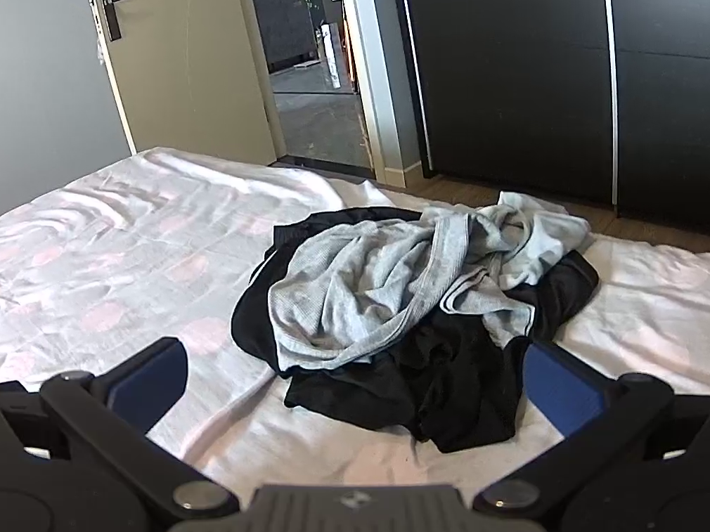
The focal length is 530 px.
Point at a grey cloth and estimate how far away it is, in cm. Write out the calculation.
Location: (357, 284)
Edges: (270, 315), (560, 258)
Size in pixels = sqrt((560 - 270)^2 + (315 - 258)^2) = 296 px
Physical size ≈ 31.5 cm
Distance from the camera = focal length * physical size / size in pixels = 530 * 31.5 / 296 = 56.4 cm
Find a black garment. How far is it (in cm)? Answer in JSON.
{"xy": [443, 383], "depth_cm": 42.9}
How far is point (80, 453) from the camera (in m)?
0.066
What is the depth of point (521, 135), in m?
1.661
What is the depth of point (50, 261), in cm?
85.5
